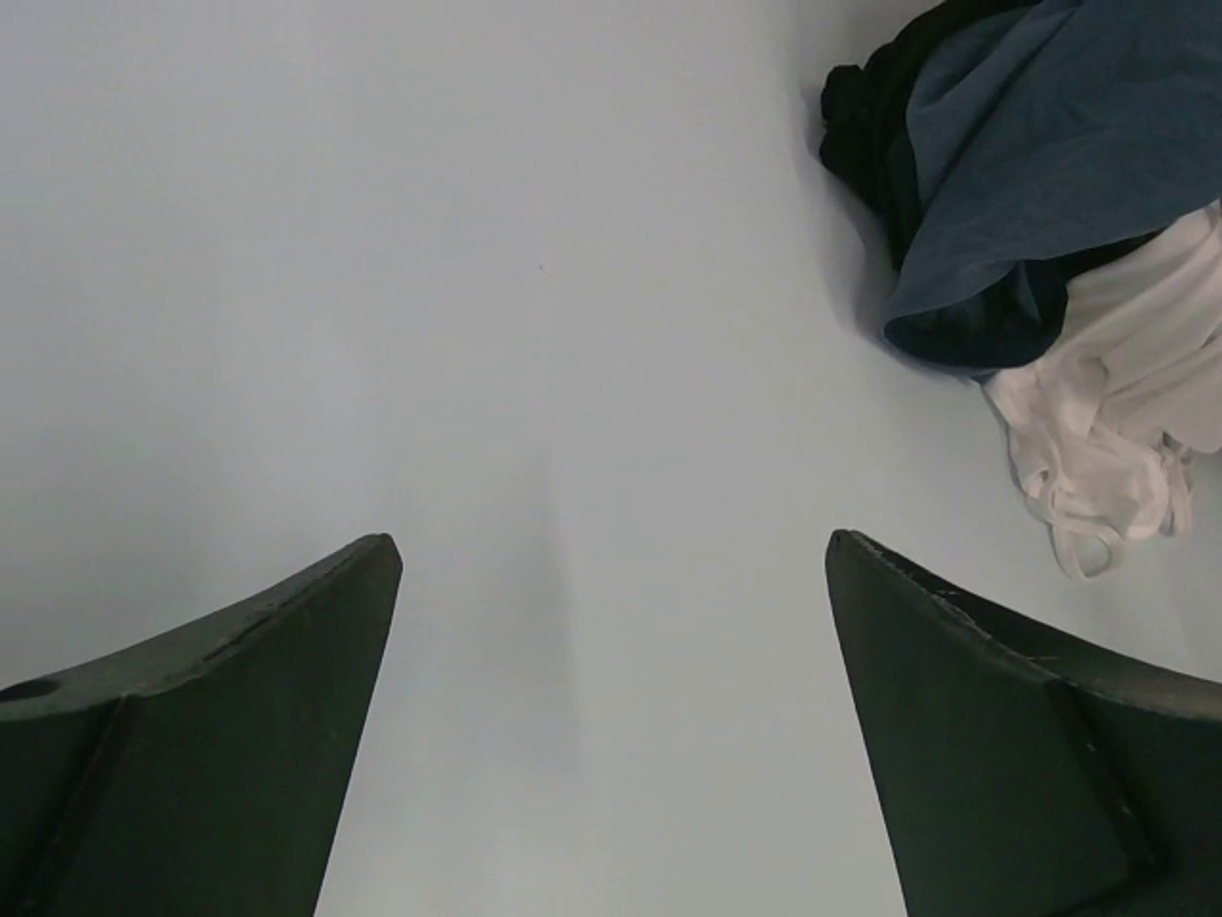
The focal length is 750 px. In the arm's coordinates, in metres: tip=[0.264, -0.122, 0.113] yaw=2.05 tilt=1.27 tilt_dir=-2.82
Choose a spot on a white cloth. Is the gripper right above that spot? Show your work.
White cloth: at (1110, 415)
Where the gripper would land: (469, 623)
Gap right in the picture: about 0.359 m
Gap up in the picture: about 0.134 m
Picture right, in the arm's axes = (cos(yaw), sin(yaw)) = (cos(2.05), sin(2.05)) = (-0.461, 0.887)
Picture up, in the arm's axes = (-sin(yaw), cos(yaw)) = (-0.887, -0.461)
Move = gap right * picture right + gap up * picture up = 0.359 * (-0.461, 0.887) + 0.134 * (-0.887, -0.461) = (-0.284, 0.257) m
Target = tip + move = (0.264, -0.122) + (-0.284, 0.257) = (-0.020, 0.135) m
Length of the move = sqrt((-0.284)^2 + 0.257^2) = 0.383 m
Lined up (within 0.02 m)? 0.383 >= 0.02, so no
